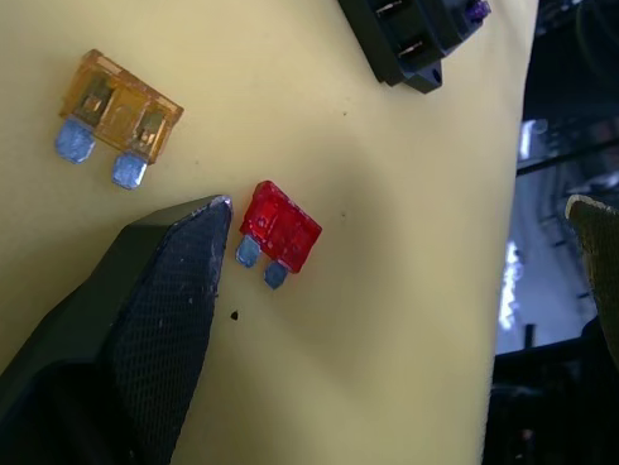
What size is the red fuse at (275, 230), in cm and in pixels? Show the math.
True size ≈ 1.8 cm
Edge pixels: (248, 266), (296, 204)
Size in pixels = √((296 - 248)² + (266 - 204)²) = 78 px
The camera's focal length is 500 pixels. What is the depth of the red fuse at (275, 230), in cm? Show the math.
Depth = focal length · true size / size in pixels = 500 · 1.8 / 78 = 11.5 cm
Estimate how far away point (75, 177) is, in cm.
8.2
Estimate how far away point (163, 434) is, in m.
0.069
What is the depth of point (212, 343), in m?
0.090
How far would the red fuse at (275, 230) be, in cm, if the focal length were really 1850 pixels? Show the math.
Depth = focal length · true size / size in pixels = 1850 · 1.8 / 78 = 42.7 cm
